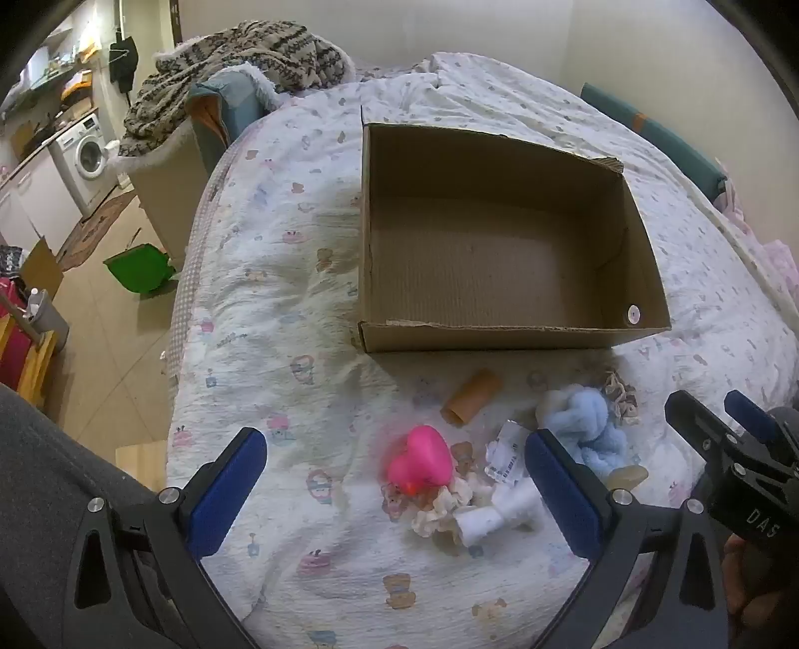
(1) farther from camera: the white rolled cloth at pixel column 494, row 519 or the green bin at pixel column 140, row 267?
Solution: The green bin is deeper.
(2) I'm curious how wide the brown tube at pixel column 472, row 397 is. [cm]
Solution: Just about 2.6 centimetres.
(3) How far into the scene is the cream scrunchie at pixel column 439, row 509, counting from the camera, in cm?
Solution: Around 17.0 centimetres.
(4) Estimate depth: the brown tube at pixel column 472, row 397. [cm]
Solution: 24.1 centimetres, roughly.
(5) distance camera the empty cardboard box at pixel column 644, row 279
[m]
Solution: Maybe 0.230 metres.
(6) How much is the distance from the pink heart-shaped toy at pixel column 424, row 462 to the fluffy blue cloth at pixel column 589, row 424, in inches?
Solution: They're about 4.8 inches apart.
